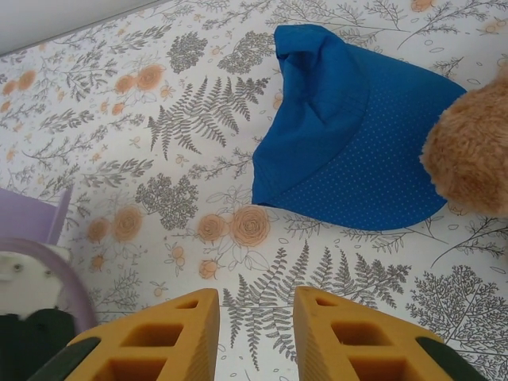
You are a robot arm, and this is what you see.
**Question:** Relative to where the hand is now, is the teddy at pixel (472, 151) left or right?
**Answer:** right

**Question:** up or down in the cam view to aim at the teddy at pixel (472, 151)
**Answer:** up

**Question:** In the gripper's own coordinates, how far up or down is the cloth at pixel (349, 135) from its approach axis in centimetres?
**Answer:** 0.5 up

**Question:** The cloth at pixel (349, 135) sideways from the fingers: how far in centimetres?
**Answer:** 7.0 right

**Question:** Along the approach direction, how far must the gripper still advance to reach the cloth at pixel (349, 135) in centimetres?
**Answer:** 15.9

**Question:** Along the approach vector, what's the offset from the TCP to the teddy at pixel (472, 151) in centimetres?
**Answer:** 7.5

